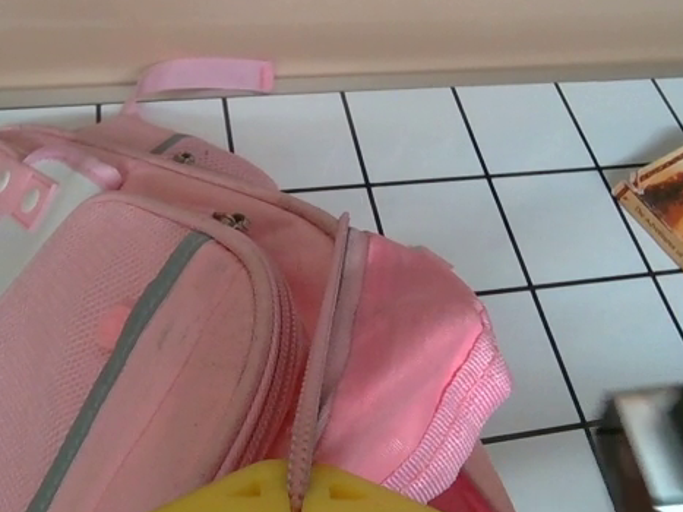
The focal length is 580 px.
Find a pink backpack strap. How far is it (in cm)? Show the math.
Position in the image: (190, 72)
Edge pixels: (134, 89), (272, 67)
Apparent span = √((272 - 134)² + (89 - 67)²) = 140 px
Real span ≈ 11.4 cm
Depth = focal length · real span / apparent span = 580 · 11.4 / 140 = 47.2 cm
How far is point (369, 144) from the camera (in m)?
0.464
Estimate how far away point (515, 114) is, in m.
0.495
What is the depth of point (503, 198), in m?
0.452
